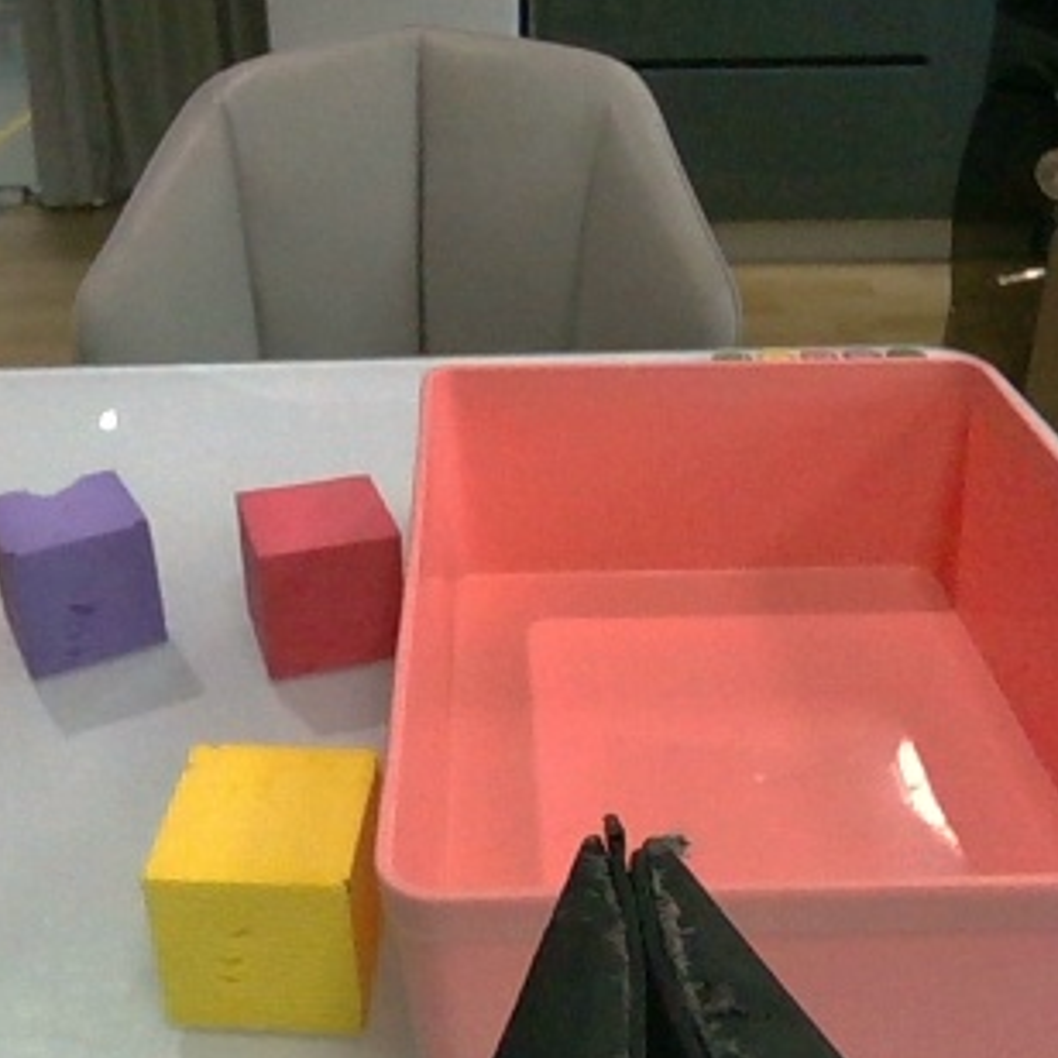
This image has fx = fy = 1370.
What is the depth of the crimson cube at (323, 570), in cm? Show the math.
Physical size ≈ 8.0 cm
Opposite edges: (311, 482), (337, 669)
Size in pixels = √((337 − 311)² + (669 − 482)²) = 189 px
Distance from the camera = focal length × physical size / size in pixels = 1370 × 8.0 / 189 = 58.0 cm
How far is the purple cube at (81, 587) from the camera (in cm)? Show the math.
Physical size ≈ 7.1 cm
Opposite edges: (58, 494), (99, 657)
Size in pixels = √((99 − 58)² + (657 − 494)²) = 168 px
Distance from the camera = focal length × physical size / size in pixels = 1370 × 7.1 / 168 = 57.9 cm
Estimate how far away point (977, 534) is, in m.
0.58
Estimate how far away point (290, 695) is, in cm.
56.6
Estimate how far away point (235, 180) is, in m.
1.04
